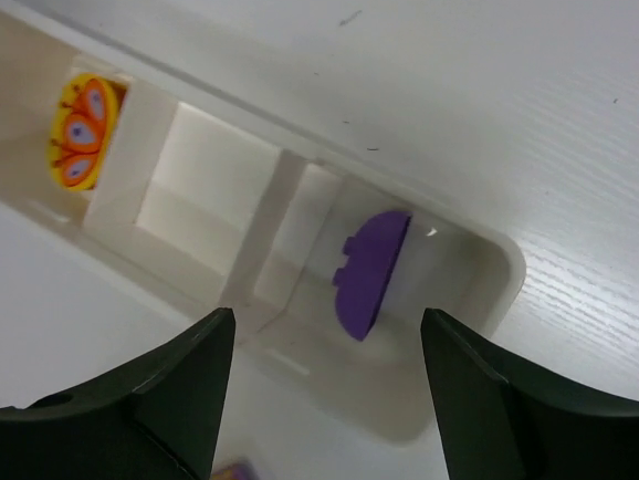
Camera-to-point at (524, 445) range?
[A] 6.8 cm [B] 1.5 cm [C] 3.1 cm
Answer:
A
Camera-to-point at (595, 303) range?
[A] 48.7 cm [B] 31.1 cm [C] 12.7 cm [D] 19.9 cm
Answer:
D
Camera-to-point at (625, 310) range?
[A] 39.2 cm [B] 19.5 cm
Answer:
B
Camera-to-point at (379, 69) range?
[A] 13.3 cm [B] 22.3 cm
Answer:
B
